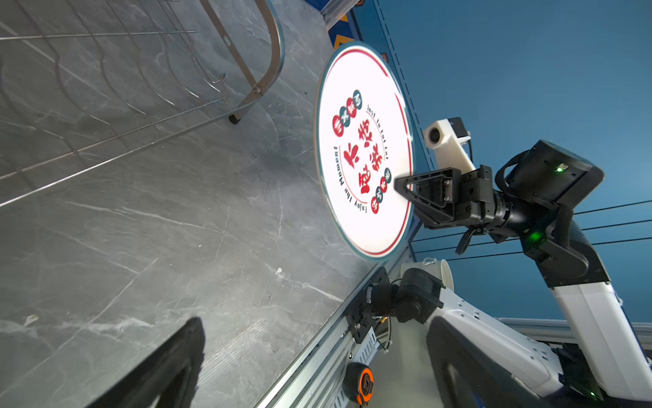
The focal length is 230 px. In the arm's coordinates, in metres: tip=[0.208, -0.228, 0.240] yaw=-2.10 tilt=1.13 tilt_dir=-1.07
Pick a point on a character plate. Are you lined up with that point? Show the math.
Character plate: pixel (363, 148)
Where the gripper would land if lowered straight down: (150, 319)
Error right in the image ~ 0.098 m
Error up in the image ~ 0.149 m
Image right, in the arm's axes = (cos(yaw), sin(yaw)) = (cos(-2.10), sin(-2.10)) = (-0.505, -0.863)
Image up, in the arm's axes = (-sin(yaw), cos(yaw)) = (0.863, -0.505)
Move = error right * image right + error up * image up = 0.098 * (-0.505, -0.863) + 0.149 * (0.863, -0.505) = (0.079, -0.160) m
Target = tip + move = (0.208, -0.228) + (0.079, -0.160) = (0.287, -0.388) m
Distance to move = sqrt(0.079**2 + (-0.160)**2) = 0.178 m
Lined up (within 0.02 m)? 0.178 >= 0.02, so no
